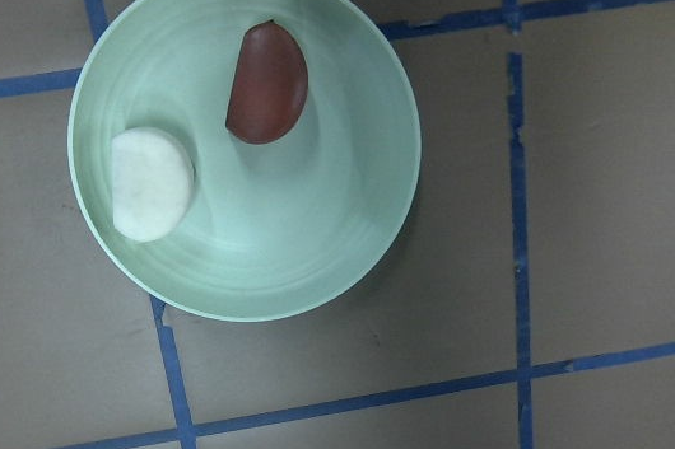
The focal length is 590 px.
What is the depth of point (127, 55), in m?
0.326
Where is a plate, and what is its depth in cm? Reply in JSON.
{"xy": [291, 218], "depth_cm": 36.9}
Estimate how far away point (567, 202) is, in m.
0.384
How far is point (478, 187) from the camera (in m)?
0.377
